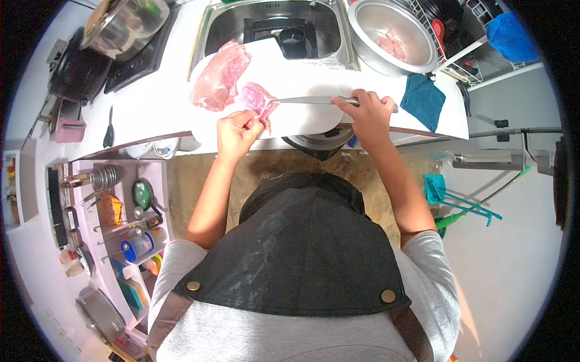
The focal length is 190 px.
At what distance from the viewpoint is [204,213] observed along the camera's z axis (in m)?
0.315

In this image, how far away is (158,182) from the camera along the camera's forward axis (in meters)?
1.238

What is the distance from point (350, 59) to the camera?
37.7 cm

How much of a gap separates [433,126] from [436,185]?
1.164 m

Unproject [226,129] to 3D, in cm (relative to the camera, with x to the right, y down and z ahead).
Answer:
(-10.1, -9.2, 30.1)

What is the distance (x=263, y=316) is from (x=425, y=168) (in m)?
1.610

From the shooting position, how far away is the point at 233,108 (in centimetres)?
39.2

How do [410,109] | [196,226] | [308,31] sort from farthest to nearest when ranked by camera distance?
[308,31] → [410,109] → [196,226]

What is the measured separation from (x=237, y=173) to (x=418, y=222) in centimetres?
129.1

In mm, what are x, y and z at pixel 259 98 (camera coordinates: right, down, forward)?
(-54, -183, 370)

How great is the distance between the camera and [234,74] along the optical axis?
36.5 cm

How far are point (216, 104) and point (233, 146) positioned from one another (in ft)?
0.464

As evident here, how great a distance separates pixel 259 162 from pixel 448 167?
5.131ft

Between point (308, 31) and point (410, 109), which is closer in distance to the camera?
point (410, 109)

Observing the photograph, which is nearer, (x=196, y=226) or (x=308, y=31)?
(x=196, y=226)

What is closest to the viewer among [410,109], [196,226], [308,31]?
[196,226]

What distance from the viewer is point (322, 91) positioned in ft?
1.239

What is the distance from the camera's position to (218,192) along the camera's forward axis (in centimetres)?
32.4

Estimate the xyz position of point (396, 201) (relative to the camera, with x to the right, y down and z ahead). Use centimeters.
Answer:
(21.4, 3.6, 30.8)

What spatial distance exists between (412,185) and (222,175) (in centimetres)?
35.3

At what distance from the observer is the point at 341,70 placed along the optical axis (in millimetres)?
379

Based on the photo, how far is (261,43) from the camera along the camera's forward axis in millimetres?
370
